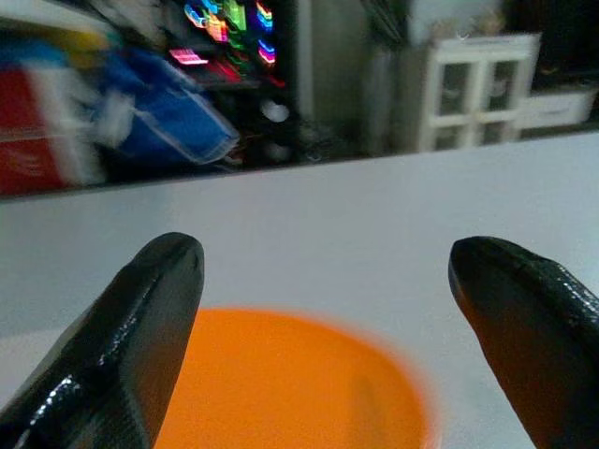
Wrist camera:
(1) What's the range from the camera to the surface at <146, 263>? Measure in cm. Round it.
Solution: About 8 centimeters
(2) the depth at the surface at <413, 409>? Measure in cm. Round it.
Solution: About 21 centimeters
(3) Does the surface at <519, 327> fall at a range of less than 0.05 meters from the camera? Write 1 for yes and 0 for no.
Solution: 0
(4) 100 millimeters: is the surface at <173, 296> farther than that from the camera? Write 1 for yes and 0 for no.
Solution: 0
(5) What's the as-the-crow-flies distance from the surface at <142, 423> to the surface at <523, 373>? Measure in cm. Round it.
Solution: About 7 centimeters
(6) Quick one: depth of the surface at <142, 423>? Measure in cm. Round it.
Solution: About 7 centimeters
